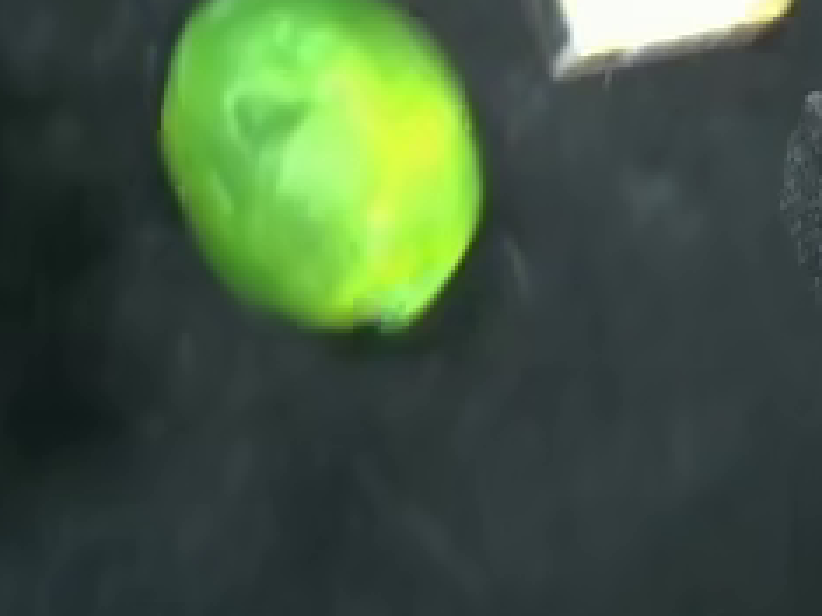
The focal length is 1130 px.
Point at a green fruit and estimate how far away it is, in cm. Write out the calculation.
Position in the image: (316, 131)
Edge pixels: (170, 75), (473, 227)
Span in the image = √((473 − 170)² + (227 − 75)²) = 339 px
Physical span ≈ 7.1 cm
Distance from the camera = focal length × physical span ÷ span in the image = 1130 × 7.1 ÷ 339 = 23.7 cm
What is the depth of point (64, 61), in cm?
27.9
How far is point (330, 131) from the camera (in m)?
0.223
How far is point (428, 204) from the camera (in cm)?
22.9
